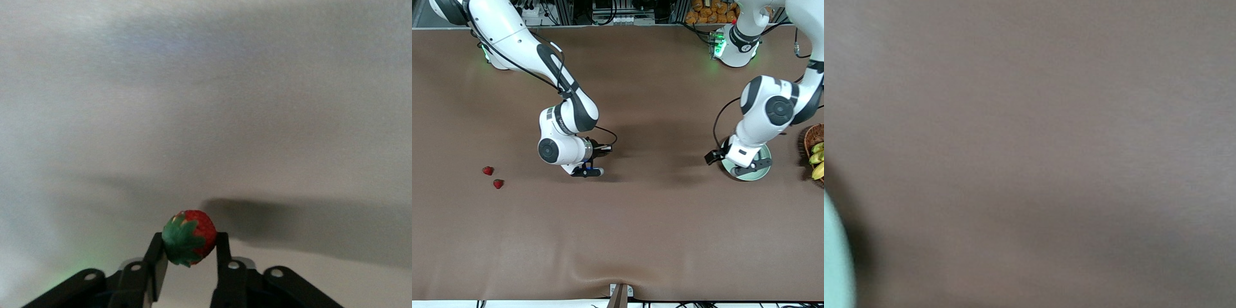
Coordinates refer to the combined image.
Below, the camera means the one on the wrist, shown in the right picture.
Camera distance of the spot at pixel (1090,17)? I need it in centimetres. 26.4
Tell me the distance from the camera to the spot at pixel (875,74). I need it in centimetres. 25.1
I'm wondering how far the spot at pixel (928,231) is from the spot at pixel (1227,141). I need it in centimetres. 17.3
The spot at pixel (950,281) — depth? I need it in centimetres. 26.2
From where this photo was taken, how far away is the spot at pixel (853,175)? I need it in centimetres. 25.2
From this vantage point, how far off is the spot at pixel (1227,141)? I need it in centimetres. 27.8
